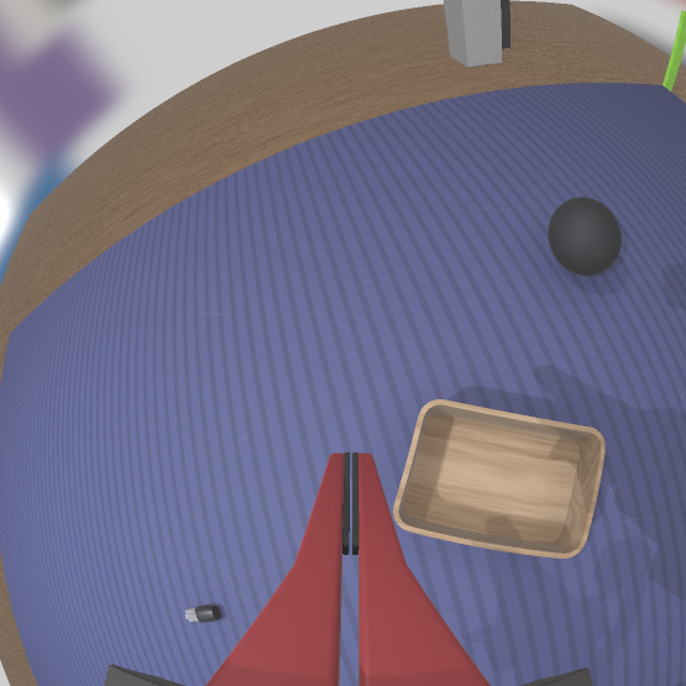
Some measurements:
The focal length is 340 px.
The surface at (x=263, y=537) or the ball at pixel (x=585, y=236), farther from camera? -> the surface at (x=263, y=537)
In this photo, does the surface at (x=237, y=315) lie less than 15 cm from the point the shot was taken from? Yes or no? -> no
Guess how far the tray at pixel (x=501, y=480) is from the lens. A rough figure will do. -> around 20 cm
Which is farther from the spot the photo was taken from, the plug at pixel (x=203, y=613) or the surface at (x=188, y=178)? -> the surface at (x=188, y=178)
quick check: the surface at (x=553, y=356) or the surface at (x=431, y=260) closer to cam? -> the surface at (x=553, y=356)
